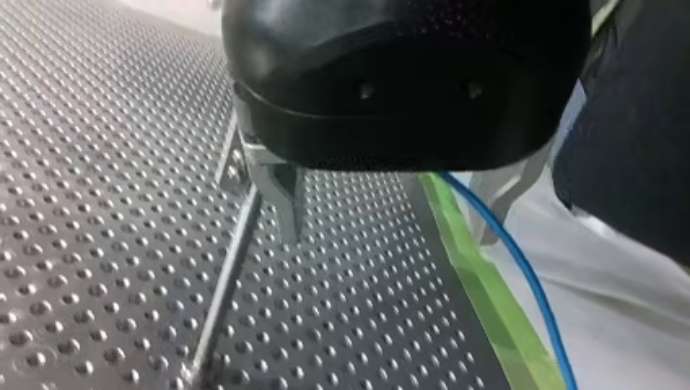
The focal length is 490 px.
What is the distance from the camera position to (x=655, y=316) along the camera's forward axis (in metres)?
0.508

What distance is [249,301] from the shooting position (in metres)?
0.302

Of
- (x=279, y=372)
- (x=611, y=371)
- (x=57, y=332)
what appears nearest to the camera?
(x=57, y=332)

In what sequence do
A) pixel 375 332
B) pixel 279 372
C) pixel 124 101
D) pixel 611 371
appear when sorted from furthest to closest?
1. pixel 124 101
2. pixel 611 371
3. pixel 375 332
4. pixel 279 372

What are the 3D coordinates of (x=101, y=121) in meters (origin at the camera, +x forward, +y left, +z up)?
(0.423, 0.212, 0.076)

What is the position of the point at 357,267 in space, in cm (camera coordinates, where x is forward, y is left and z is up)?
(37.7, -0.5, -4.4)

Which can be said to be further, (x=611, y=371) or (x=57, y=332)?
(x=611, y=371)

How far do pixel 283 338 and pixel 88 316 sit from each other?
101mm

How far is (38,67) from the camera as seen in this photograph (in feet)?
1.509

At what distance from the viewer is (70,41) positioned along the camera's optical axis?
0.543 metres

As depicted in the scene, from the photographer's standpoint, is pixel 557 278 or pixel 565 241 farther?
pixel 565 241

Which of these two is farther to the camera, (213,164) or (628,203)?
(628,203)

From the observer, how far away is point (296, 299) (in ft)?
1.055

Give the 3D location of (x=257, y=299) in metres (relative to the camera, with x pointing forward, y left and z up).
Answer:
(0.303, 0.057, -0.055)

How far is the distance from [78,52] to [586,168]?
2.386 feet

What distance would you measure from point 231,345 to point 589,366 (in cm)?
27.5

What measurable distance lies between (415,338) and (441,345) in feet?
0.063

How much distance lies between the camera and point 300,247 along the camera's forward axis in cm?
36.7

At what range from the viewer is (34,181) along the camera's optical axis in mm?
320

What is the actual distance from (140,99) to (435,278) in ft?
1.077

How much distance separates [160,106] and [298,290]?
0.272 metres

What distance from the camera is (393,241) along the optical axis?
16.91 inches

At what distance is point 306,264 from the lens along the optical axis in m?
0.352
